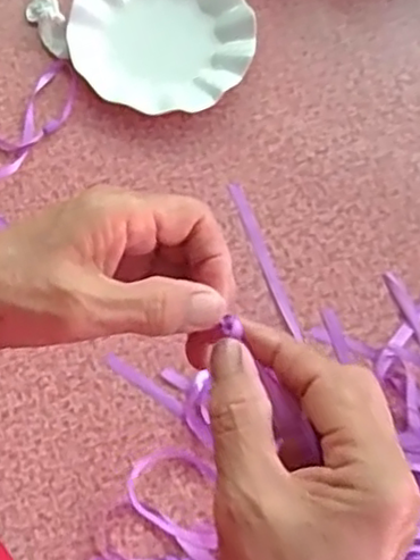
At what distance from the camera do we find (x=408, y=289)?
67.3cm

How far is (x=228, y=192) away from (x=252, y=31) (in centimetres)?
16.8

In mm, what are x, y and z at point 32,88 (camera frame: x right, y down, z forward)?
(-177, -190, 686)

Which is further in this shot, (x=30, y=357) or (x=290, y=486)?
(x=30, y=357)

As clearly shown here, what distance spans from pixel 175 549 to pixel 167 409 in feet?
0.33

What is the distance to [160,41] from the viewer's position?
2.317ft

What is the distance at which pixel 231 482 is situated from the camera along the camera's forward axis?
27.9 cm

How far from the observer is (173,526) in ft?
1.93

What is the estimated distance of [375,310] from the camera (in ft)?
2.18

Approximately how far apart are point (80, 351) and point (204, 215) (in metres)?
0.34

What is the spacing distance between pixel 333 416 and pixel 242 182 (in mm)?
420

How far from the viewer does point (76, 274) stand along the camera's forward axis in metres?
0.29

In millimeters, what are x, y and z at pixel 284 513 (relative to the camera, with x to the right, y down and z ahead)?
(23, 78, 272)

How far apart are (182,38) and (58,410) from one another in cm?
37.8

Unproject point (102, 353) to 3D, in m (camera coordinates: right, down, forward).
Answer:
(-0.093, 0.061, 0.627)

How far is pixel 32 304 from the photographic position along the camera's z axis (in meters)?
0.28

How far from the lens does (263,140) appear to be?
69.8cm

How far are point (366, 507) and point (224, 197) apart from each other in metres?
0.44

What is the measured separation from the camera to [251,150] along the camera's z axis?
0.69m
